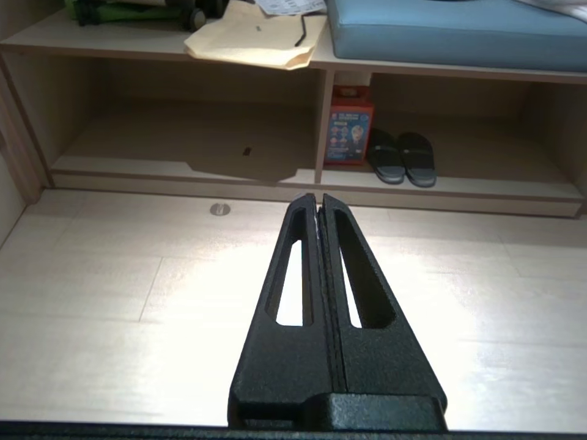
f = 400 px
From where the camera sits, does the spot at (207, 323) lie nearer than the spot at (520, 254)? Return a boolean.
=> True
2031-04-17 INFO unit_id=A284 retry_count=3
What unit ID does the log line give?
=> A284
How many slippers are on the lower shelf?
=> There are two slippers on the lower shelf.
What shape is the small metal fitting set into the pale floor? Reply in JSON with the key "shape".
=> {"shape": "round"}
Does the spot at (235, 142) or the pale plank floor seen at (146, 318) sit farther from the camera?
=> The spot at (235, 142), I'd say.
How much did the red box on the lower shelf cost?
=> Can't tell from the photo.
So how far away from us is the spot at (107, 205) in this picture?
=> I'd say 114.1 cm.
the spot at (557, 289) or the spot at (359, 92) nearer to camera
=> The nearer one is the spot at (557, 289).
